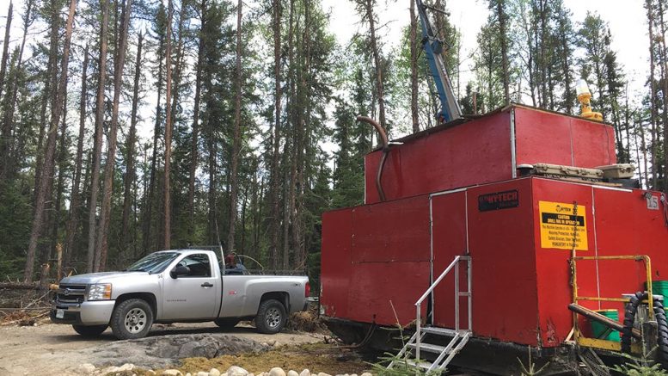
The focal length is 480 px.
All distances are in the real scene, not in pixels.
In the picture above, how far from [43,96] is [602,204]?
114 feet

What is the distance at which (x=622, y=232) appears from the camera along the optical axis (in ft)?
22.1

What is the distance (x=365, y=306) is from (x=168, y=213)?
16921mm

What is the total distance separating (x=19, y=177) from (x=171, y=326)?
98.9 ft

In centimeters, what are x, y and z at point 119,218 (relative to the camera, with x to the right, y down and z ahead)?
(-2069, 291, 4650)

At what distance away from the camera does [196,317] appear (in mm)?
11516

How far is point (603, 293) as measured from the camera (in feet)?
20.8

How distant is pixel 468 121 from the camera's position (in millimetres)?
7570

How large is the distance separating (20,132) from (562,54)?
4100 cm

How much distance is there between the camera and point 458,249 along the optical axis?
702 cm

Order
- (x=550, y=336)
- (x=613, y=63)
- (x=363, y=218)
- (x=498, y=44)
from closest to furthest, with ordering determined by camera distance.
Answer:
(x=550, y=336), (x=363, y=218), (x=498, y=44), (x=613, y=63)

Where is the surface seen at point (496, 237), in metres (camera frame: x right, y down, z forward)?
(2.17, 0.66, 6.41)

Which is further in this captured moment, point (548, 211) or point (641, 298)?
point (548, 211)

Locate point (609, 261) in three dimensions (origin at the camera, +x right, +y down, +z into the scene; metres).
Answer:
(3.73, 1.00, 6.50)

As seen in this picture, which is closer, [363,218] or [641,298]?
[641,298]

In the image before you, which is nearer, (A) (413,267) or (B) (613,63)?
(A) (413,267)

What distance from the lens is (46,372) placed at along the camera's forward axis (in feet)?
23.4

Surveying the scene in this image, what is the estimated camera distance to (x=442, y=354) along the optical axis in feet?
20.3

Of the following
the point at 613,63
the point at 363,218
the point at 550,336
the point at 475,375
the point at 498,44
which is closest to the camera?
the point at 550,336

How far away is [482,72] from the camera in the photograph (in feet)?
125

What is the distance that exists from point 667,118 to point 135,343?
1351 inches

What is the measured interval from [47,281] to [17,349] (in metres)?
9.48

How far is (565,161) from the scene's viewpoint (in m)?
7.29
